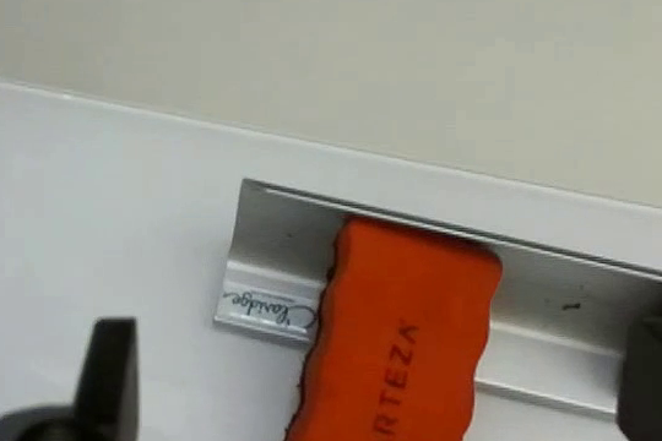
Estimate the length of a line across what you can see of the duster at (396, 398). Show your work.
Real size: about 5.7 cm
Edge pixels: (301, 376), (472, 416)
Size in the image = sqrt((472 - 301)^2 + (416 - 376)^2) = 176 px
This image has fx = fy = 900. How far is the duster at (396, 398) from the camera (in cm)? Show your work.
Distance from the camera = focal length * real size / size in the image = 900 * 5.7 / 176 = 29.1 cm
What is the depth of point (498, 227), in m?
0.382
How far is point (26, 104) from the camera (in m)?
0.407
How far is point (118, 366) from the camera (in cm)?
13.5
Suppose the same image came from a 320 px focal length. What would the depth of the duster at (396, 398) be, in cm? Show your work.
Distance from the camera = focal length * real size / size in the image = 320 * 5.7 / 176 = 10.4 cm
